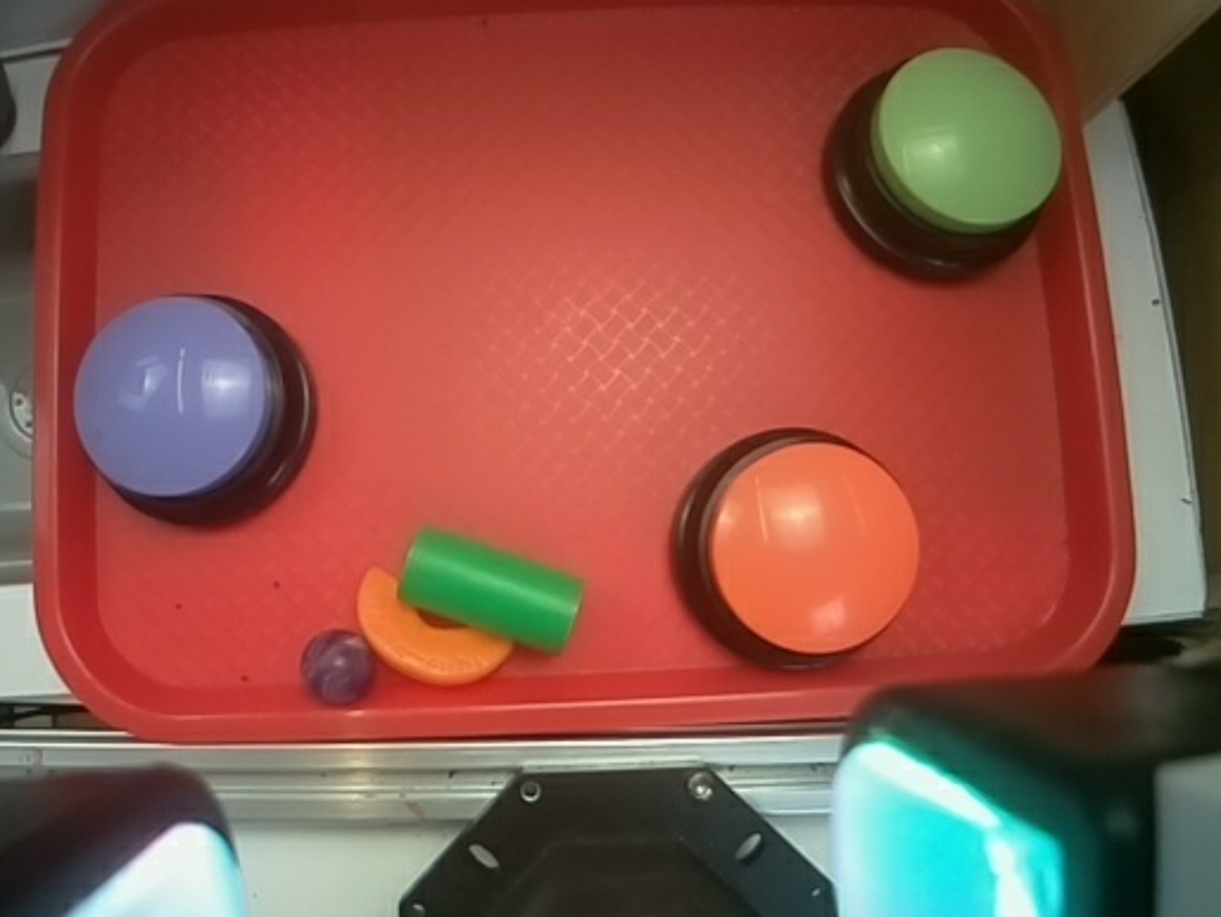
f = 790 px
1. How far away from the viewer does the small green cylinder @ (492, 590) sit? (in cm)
28.7 cm or so.
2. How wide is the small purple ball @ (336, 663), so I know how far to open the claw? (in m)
Roughly 0.027 m.
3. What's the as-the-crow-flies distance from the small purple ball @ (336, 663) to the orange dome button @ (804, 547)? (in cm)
17.5 cm or so.
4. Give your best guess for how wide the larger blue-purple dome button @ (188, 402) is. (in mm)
roughly 84 mm
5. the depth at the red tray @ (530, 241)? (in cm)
I'd estimate 31.8 cm.
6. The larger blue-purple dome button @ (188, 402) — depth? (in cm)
I'd say 27.9 cm.
